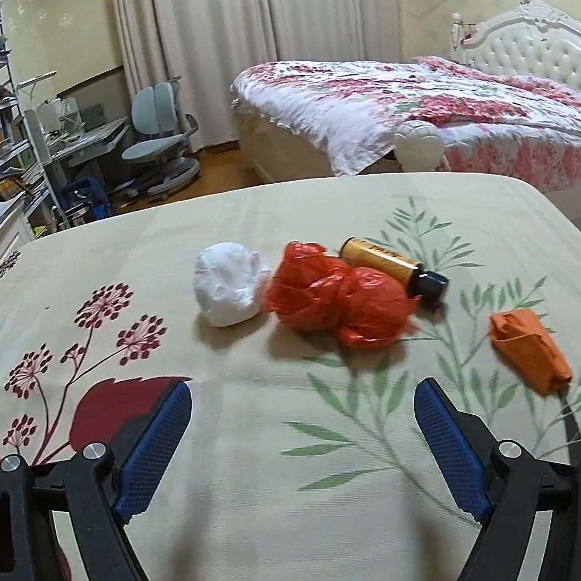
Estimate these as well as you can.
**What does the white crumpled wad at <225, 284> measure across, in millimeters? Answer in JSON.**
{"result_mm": 46}

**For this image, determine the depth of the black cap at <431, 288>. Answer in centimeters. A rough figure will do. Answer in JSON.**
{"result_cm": 18}

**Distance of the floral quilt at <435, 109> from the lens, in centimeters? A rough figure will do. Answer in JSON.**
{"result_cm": 56}

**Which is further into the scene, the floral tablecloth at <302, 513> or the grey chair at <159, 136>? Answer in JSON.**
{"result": "grey chair"}

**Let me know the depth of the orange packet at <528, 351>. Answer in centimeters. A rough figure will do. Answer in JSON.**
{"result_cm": 14}

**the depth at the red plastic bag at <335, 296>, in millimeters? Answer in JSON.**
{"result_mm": 163}

